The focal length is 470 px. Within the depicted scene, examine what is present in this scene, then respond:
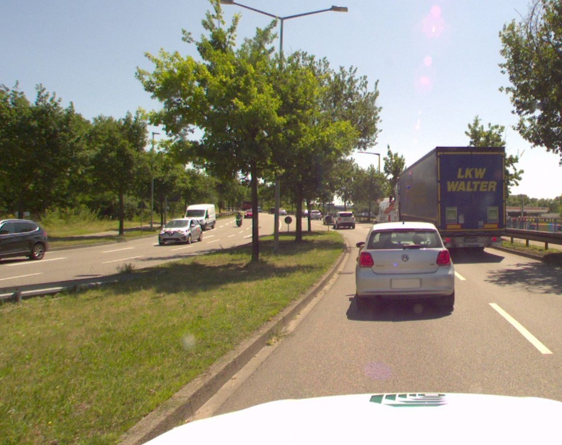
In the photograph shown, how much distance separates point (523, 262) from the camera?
1328 centimetres

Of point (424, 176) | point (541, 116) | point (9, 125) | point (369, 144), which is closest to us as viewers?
point (541, 116)

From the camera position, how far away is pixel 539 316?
626cm

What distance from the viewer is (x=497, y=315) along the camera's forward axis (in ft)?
21.5

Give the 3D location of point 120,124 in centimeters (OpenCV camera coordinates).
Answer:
(-1064, -686, 3705)

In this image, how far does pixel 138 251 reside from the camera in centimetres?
2656

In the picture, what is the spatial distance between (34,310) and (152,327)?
2.87 meters

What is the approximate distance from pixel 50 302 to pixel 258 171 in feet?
24.8

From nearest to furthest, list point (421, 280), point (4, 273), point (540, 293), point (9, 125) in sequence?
point (421, 280), point (540, 293), point (4, 273), point (9, 125)

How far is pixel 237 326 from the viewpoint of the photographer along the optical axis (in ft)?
20.2

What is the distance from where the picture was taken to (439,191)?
16.0 m

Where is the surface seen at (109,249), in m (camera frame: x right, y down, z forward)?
(-9.03, 1.45, 29.61)

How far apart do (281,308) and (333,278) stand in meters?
4.96

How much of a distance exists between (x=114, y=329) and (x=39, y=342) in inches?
31.8

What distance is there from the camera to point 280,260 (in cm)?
1608

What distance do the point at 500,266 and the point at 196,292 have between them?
821cm

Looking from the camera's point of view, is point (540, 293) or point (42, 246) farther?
point (42, 246)

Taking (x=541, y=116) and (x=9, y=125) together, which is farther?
(x=9, y=125)

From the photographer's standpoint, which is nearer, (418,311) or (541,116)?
(418,311)

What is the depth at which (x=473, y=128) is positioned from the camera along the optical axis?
24991mm

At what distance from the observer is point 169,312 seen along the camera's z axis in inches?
306

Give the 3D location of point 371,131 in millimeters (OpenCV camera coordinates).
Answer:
(4643, -4486, 22835)

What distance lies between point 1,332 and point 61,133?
2162 centimetres
